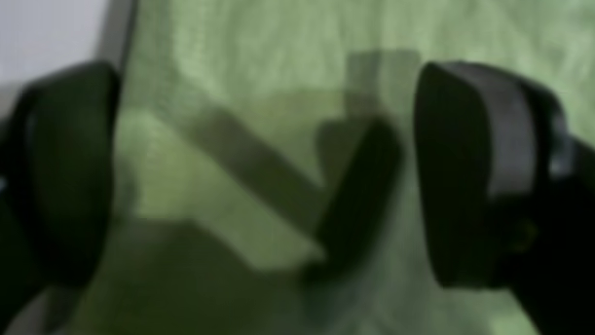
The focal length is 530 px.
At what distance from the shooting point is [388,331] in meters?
0.121

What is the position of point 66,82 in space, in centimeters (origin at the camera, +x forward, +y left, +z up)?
(8.4, 3.7, 1.4)

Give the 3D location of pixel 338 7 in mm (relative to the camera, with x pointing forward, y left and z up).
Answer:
(124, -10, 38)

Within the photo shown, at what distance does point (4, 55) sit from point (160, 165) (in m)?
0.042

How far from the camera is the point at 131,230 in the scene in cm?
10.7

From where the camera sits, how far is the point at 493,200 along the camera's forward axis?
0.246ft

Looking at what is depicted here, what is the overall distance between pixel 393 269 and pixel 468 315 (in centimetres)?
2.1

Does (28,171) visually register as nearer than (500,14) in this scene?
Yes

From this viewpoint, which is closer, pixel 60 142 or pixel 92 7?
pixel 60 142

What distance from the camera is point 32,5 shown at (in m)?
0.112

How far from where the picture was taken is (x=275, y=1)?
0.400 ft

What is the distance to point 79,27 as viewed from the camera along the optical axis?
0.114 m

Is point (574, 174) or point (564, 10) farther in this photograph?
point (564, 10)

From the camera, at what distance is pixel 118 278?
109 mm

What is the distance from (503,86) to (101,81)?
0.224 feet

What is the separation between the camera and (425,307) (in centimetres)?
12.0

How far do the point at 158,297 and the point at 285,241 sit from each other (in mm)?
29

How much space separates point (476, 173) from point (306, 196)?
0.148ft

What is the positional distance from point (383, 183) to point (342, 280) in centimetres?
2.3

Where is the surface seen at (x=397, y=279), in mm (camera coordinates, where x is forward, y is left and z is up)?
(117, -22, -24)

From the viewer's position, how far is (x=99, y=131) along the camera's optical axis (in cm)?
9.5
